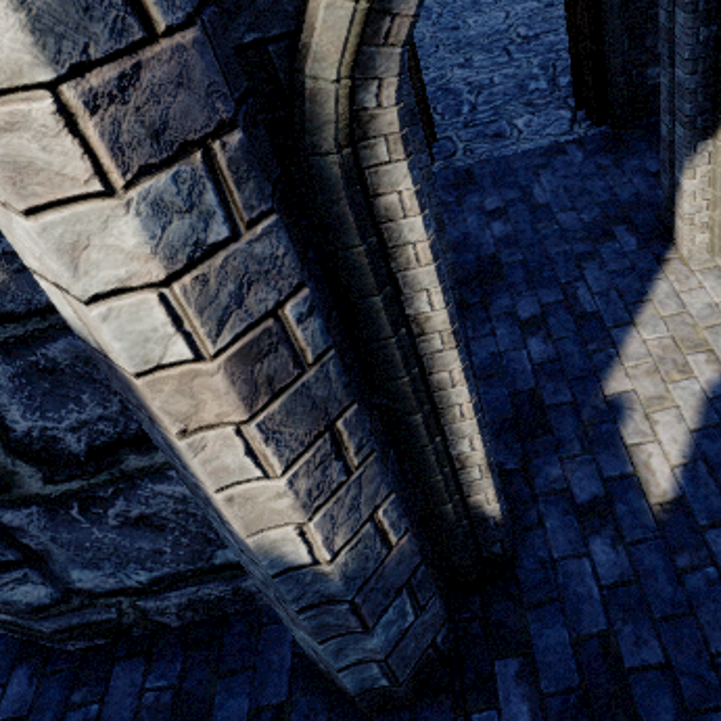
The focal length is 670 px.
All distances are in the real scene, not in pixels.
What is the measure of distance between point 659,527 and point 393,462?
1584 millimetres

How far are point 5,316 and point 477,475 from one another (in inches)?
74.9

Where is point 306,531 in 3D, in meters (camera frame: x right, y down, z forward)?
(-0.15, 0.52, 2.27)

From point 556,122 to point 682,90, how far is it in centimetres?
287

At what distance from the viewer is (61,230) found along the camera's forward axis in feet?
4.92

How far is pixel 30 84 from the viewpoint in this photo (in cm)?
127

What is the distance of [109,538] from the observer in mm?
3313

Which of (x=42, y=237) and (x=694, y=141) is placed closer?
(x=42, y=237)

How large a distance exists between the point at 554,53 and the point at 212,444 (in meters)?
7.72

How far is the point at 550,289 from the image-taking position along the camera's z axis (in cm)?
480

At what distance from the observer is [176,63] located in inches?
54.9

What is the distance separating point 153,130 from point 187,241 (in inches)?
10.4

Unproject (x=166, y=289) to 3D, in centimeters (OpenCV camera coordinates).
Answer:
(-43, -17, 160)

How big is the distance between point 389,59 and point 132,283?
0.88m

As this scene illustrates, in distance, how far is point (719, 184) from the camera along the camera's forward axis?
410 cm

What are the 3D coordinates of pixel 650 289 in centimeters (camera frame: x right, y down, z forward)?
(206, -50, 449)

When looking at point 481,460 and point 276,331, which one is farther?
point 481,460

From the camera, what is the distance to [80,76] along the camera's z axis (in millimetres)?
1287

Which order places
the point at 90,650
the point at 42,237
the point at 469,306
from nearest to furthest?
the point at 42,237, the point at 90,650, the point at 469,306

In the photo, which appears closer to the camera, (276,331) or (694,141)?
(276,331)

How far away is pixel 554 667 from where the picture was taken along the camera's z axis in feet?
10.2

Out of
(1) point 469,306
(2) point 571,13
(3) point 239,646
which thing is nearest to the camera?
(3) point 239,646

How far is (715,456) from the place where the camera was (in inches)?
138
